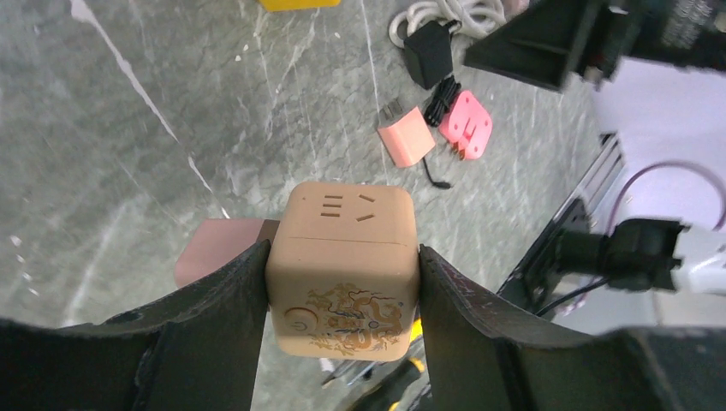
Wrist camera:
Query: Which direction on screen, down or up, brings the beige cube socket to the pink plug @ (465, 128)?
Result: Up
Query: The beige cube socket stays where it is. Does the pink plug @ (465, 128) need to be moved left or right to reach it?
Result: Left
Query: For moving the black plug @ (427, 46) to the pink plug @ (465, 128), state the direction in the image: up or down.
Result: Down
